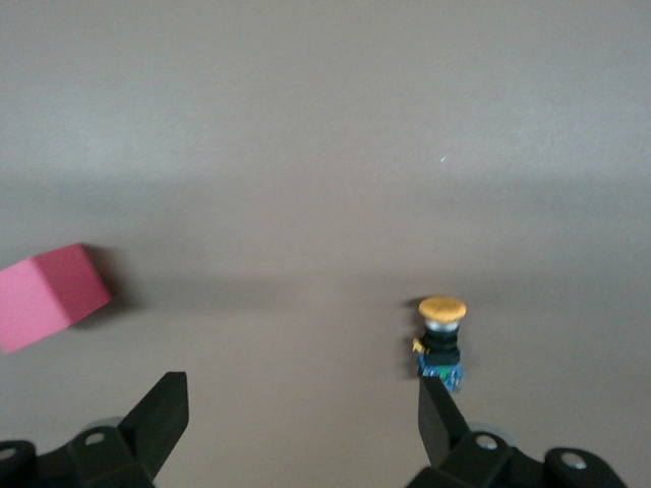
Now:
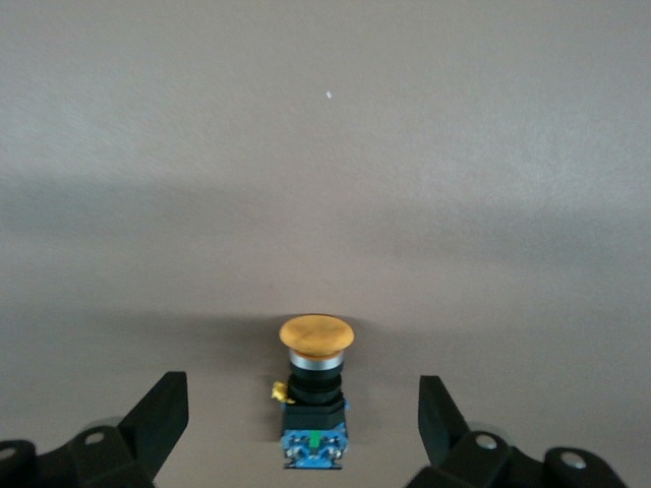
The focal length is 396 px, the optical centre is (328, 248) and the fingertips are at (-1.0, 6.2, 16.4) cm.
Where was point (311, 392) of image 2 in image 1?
[441, 343]
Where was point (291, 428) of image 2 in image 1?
[429, 365]
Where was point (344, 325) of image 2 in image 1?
[459, 303]
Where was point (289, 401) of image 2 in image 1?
[426, 349]
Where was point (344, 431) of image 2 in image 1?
[460, 368]
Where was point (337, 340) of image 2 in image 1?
[456, 312]
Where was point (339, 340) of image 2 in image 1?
[457, 312]
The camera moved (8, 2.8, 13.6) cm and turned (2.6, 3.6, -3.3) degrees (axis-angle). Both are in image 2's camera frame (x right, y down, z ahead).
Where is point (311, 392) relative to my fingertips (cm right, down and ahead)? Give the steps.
Same point in image 1: (441, 343)
Lens distortion: small
With the camera's turn undone = (441, 343) rotated by (-2.6, -3.6, 3.3) degrees = (410, 366)
Parallax in x = 410 - 311 = 99 px
Pixels from centre = 410 - 328 = 82 px
Depth = (focal length * move right - pixels from centre * move ahead) / parallax = (396 * 8 - 82 * 13.6) / 99 = (3168 - 1115.2) / 99 = 2052.8 / 99 = 20.7 cm
Right of the camera = (x - centre x) * depth / focal length = (311 - 328) * 20.7 / 396 = -0.9 cm
Down from the camera = (y - centre y) * depth / focal length = (392 - 248) * 20.7 / 396 = 7.5 cm
From the fingertips = (right, down, depth) - fingertips = (-0.9, 7.5, 20.7) - (-1.0, 6.2, 16.4) = (0.1, 1.3, 4.3) cm
Between the fingers? no
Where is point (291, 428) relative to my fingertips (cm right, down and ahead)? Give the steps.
Same point in image 1: (429, 365)
Lens distortion: small
With the camera's turn undone = (429, 365) rotated by (-2.6, -3.6, 3.3) degrees = (397, 388)
Parallax in x = 397 - 291 = 106 px
Pixels from centre = 397 - 328 = 69 px
Depth = (focal length * move right - pixels from centre * move ahead) / parallax = (396 * 8 - 69 * 13.6) / 106 = (3168 - 938.4) / 106 = 2229.6 / 106 = 21.0 cm
Right of the camera = (x - centre x) * depth / focal length = (291 - 328) * 21.0 / 396 = -2.0 cm
Down from the camera = (y - centre y) * depth / focal length = (428 - 248) * 21.0 / 396 = 9.5 cm
From the fingertips = (right, down, depth) - fingertips = (-2.0, 9.5, 21.0) - (-1.0, 6.2, 16.4) = (-1.0, 3.3, 4.6) cm
Between the fingers? no
